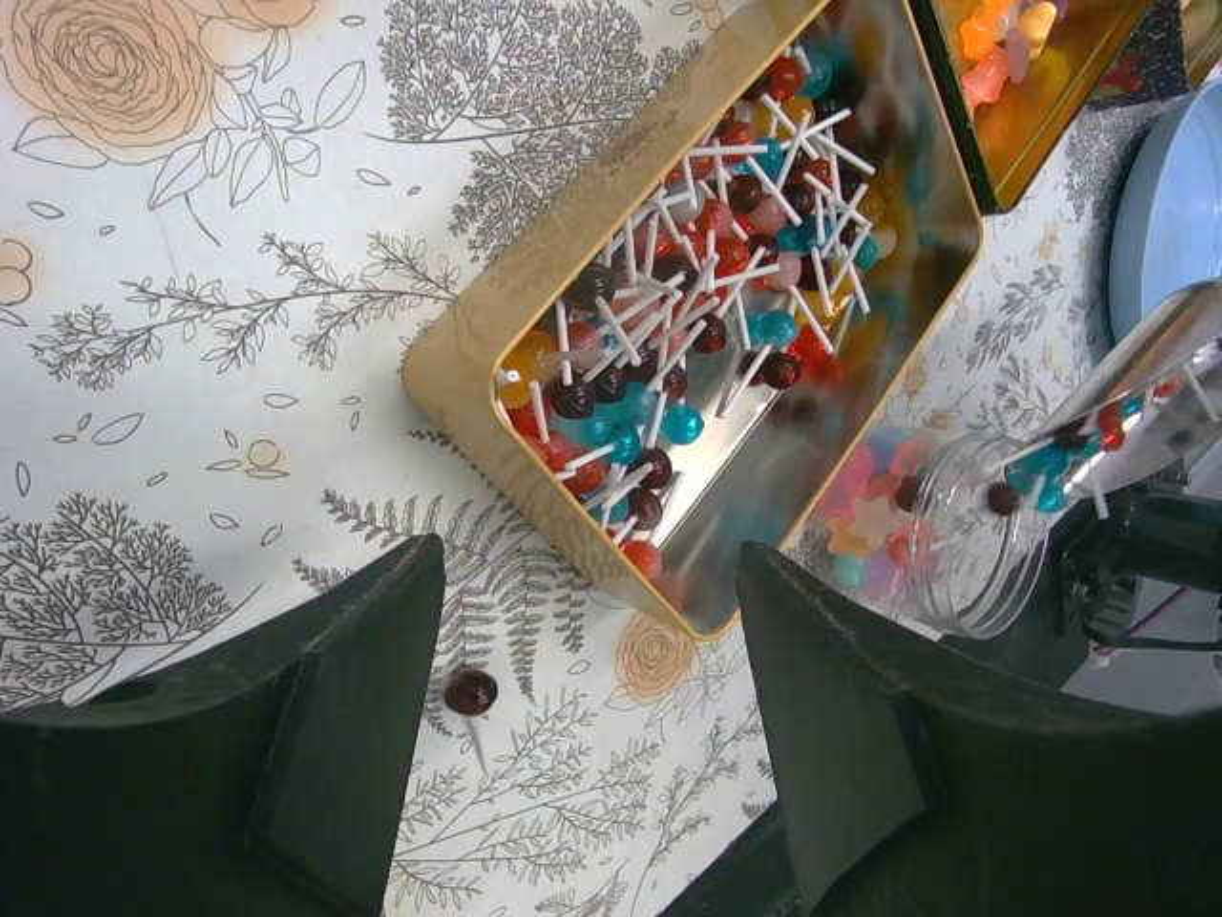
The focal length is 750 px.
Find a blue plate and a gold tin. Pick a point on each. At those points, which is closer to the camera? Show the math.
Blue plate: at (1169, 220), depth ≈ 48.5 cm
Gold tin: at (760, 463), depth ≈ 27.9 cm
Compare the depths: 27.9 < 48.5
Answer: gold tin
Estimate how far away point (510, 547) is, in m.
0.24
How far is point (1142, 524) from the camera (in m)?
0.50
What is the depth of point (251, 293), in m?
0.18
